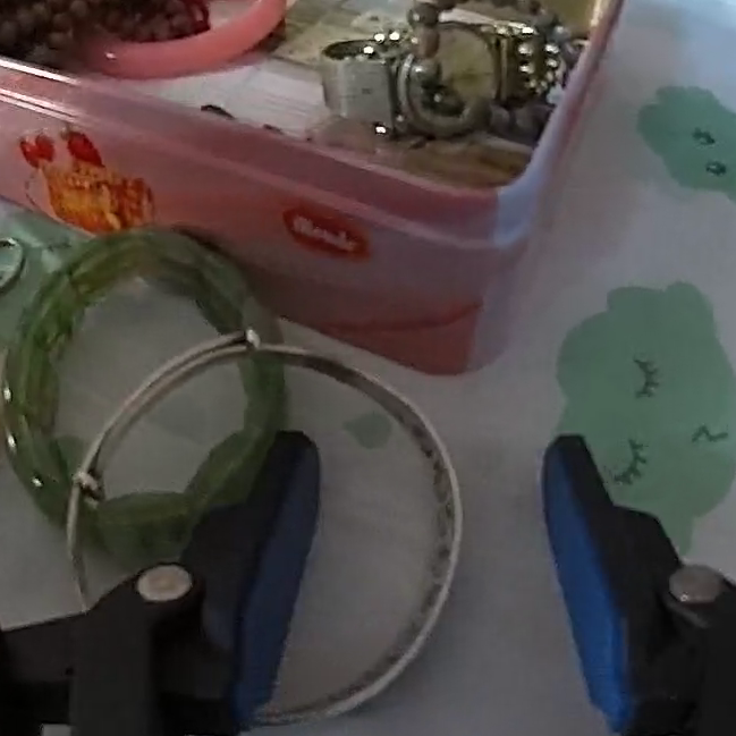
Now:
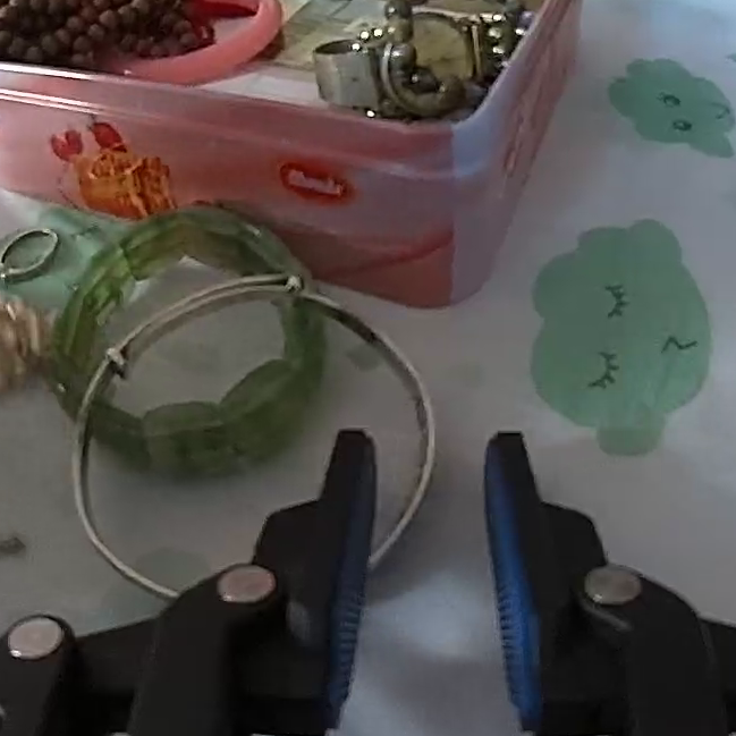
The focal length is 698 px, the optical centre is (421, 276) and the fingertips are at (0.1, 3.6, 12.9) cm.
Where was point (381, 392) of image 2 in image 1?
[392, 466]
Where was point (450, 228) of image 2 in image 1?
[479, 298]
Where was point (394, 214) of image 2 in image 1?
[414, 278]
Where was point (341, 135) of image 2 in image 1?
[360, 183]
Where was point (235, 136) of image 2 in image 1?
[233, 169]
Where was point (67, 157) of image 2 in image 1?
[36, 162]
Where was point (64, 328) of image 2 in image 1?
[15, 368]
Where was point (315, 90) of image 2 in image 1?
[320, 95]
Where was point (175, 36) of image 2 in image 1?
[165, 17]
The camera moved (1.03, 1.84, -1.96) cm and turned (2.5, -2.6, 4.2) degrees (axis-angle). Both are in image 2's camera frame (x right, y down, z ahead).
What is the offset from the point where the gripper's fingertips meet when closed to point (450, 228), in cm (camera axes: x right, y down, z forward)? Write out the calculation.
Same point in image 1: (479, 298)
Lens distortion: small
Corrected for the turn = (479, 298) rotated by (-2.5, 2.6, -4.2) degrees = (514, 323)
Disparity in y = 323 - 228 = 95 px
Pixels from centre = 323 - 276 = 47 px
Depth = (focal length * move down - pixels from centre * move ahead) / disparity = (698 * 1.84 - 47 * (-1.96)) / 95 = (1284.32 - (-92.12)) / 95 = 1376.44 / 95 = 14.5 cm
Right of the camera = (x - centre x) * depth / focal length = (450 - 421) * 14.5 / 698 = 0.6 cm
Down from the camera = (y - centre y) * depth / focal length = (228 - 276) * 14.5 / 698 = -1.0 cm
From the fingertips = (right, down, depth) - fingertips = (0.6, -1.0, 14.5) - (0.1, 3.6, 12.9) = (0.5, -4.6, 1.6) cm
Would the fingertips close on that exact spot? no
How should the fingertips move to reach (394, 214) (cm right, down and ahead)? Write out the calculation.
Same point in image 1: (414, 278)
Lens distortion: small
Corrected for the turn = (414, 278) rotated by (-2.5, 2.6, -4.2) degrees = (447, 308)
Disparity in y = 308 - 214 = 94 px
Pixels from centre = 308 - 276 = 32 px
Depth = (focal length * move down - pixels from centre * move ahead) / disparity = (698 * 1.84 - 32 * (-1.96)) / 94 = (1284.32 - (-62.72)) / 94 = 1347.04 / 94 = 14.3 cm
Right of the camera = (x - centre x) * depth / focal length = (394 - 421) * 14.3 / 698 = -0.6 cm
Down from the camera = (y - centre y) * depth / focal length = (214 - 276) * 14.3 / 698 = -1.3 cm
From the fingertips = (right, down, depth) - fingertips = (-0.6, -1.3, 14.3) - (0.1, 3.6, 12.9) = (-0.7, -4.9, 1.4) cm
Would the fingertips close on that exact spot? no
